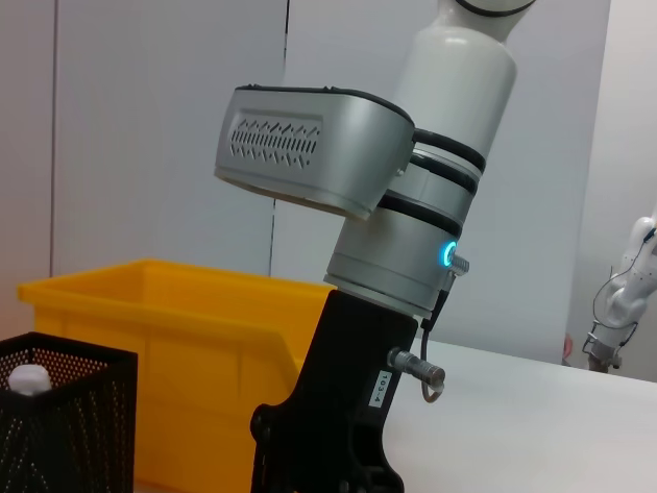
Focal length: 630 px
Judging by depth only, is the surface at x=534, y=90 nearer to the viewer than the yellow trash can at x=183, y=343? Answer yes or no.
No
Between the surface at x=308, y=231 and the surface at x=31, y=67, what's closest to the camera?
surface at x=31, y=67
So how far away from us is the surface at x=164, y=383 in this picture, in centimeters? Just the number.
38.7
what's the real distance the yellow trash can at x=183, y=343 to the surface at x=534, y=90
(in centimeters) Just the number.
58.1
